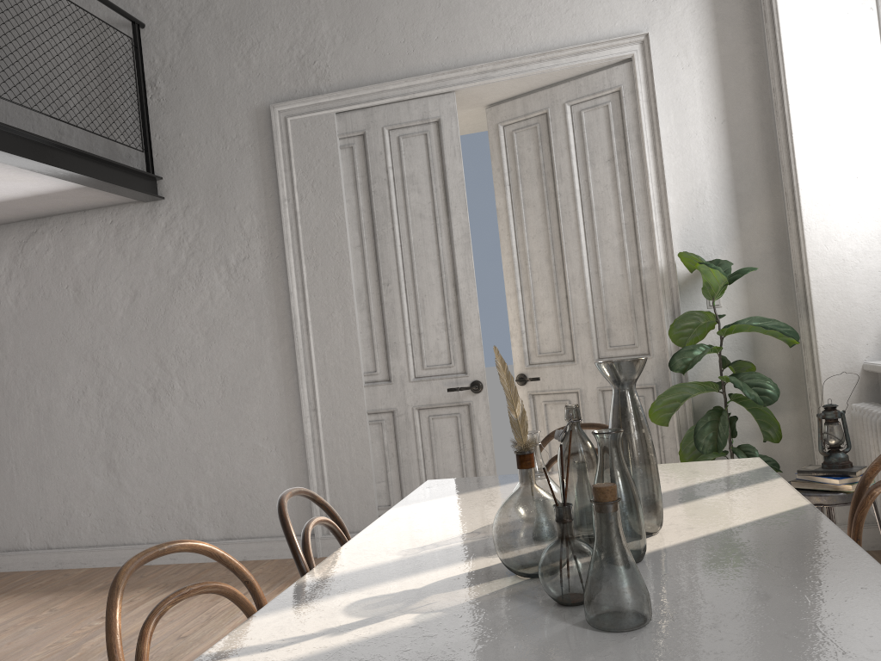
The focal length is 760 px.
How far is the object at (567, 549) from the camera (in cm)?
129.3
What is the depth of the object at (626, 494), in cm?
149.4
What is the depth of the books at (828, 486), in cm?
305.2
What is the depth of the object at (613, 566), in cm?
117.7
